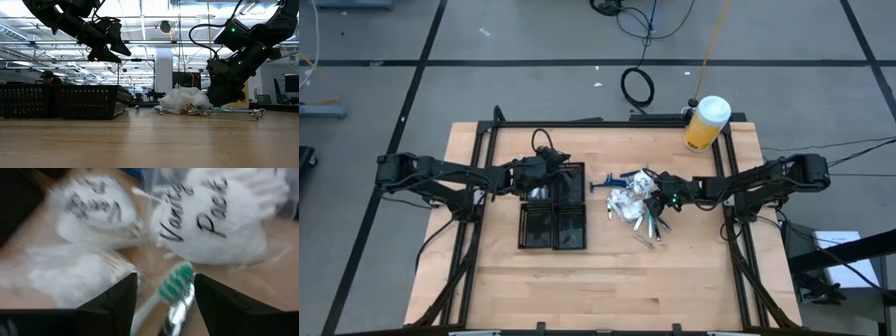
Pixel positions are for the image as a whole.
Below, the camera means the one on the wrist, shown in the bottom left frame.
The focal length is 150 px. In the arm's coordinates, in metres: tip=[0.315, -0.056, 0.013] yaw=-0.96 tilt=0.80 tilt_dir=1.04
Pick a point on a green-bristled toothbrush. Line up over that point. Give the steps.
Green-bristled toothbrush: at (176, 282)
Where the gripper would land: (168, 279)
Error right in the image ≈ 0.007 m
Error up in the image ≈ -0.002 m
Image right, in the arm's axes = (cos(yaw), sin(yaw)) = (cos(-0.96), sin(-0.96)) = (0.574, -0.819)
Image up, in the arm's axes = (-sin(yaw), cos(yaw)) = (0.819, 0.574)
Move = error right × image right + error up × image up = 0.007 × (0.574, -0.819) + (-0.002) × (0.819, 0.574) = (0.002, -0.007) m
Goal = tip + move = (0.315, -0.056) + (0.002, -0.007) = (0.317, -0.063) m
Length of the move = √(0.002² + (-0.007)²) = 0.007 m
Lined up before the move (within 0.02 m)? 0.007 < 0.02, so yes
